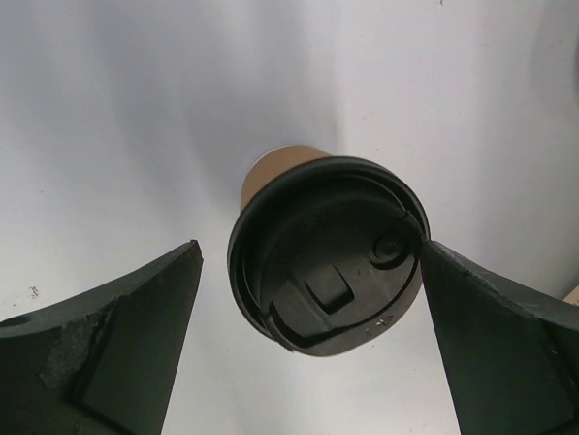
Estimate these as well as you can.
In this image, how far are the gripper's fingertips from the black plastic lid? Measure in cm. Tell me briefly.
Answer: Roughly 1.3 cm.
